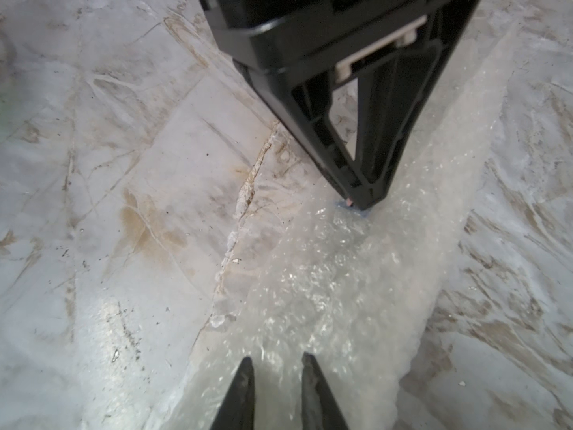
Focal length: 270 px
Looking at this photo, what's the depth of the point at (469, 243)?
Around 20.4 cm.
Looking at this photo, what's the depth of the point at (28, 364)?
Around 13.5 cm.
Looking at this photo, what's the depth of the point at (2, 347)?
Around 13.6 cm.
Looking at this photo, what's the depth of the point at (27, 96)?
Around 20.4 cm.
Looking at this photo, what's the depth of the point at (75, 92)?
Around 21.1 cm.
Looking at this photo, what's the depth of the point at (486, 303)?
Around 18.6 cm.
